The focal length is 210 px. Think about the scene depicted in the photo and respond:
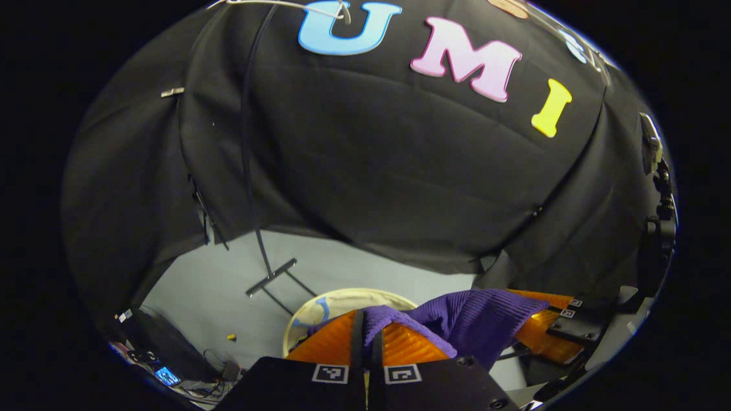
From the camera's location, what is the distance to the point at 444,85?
49.0cm

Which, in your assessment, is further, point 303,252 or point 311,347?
point 303,252

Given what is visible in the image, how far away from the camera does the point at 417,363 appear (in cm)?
6.2

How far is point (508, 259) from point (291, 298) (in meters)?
1.18

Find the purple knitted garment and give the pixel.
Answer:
(471, 318)

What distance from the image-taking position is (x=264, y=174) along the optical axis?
0.80 meters

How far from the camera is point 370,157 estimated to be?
2.277 ft

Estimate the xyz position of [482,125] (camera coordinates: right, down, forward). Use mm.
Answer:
(378, -299, 550)

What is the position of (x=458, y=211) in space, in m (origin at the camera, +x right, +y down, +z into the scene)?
(0.379, 0.024, 0.788)

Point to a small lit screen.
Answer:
[167,374]

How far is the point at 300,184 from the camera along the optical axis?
0.81 m

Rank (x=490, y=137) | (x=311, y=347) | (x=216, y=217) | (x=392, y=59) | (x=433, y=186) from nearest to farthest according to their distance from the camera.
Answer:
(x=311, y=347), (x=392, y=59), (x=490, y=137), (x=433, y=186), (x=216, y=217)

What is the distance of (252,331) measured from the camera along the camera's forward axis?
59.2cm

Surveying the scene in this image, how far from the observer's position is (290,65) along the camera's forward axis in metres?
0.50

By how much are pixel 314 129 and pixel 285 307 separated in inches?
32.06

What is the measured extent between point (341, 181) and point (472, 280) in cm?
104.4

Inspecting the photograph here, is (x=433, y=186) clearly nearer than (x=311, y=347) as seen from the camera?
No

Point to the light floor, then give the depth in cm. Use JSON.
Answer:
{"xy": [212, 295], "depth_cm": 65.4}

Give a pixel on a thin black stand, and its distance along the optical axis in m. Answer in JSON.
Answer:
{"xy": [270, 277], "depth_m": 0.829}

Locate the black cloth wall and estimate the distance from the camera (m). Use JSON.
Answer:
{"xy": [406, 172], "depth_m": 0.709}

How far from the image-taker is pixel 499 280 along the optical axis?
985mm

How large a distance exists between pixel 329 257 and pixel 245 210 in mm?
523
